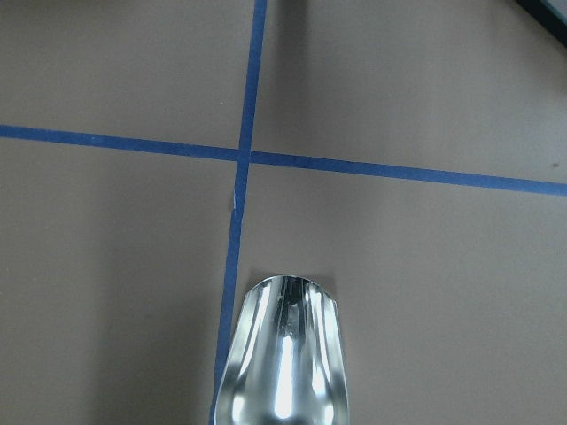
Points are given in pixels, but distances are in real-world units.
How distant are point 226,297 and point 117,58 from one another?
217 millimetres

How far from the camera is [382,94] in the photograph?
1.124 feet

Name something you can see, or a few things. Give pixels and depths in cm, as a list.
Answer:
- metal scoop [283, 362]: 31.8 cm

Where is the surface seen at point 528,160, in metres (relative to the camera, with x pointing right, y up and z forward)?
(0.206, 0.043, 0.345)

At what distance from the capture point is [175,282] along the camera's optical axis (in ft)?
1.104

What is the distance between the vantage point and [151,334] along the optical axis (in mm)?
336

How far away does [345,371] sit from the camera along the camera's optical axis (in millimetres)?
338

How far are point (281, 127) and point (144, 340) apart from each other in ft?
0.682

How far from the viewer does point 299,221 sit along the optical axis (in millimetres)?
340

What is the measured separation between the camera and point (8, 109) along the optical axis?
1.096 ft

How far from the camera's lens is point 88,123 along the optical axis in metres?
0.336

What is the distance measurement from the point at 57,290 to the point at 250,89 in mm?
228

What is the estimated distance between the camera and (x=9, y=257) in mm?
333

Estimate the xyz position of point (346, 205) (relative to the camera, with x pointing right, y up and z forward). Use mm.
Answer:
(52, 4, 341)

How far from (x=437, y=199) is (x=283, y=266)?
0.141 meters
